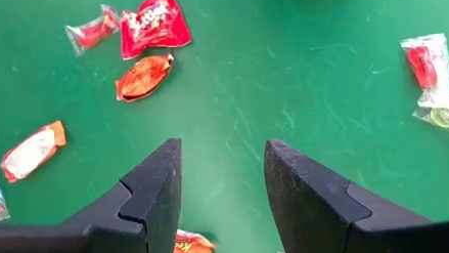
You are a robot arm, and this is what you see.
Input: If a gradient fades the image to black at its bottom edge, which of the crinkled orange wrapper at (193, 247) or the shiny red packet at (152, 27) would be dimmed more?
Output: the crinkled orange wrapper
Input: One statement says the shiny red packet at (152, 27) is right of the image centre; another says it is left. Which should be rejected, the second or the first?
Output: the first
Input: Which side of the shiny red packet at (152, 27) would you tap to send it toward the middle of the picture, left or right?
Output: left
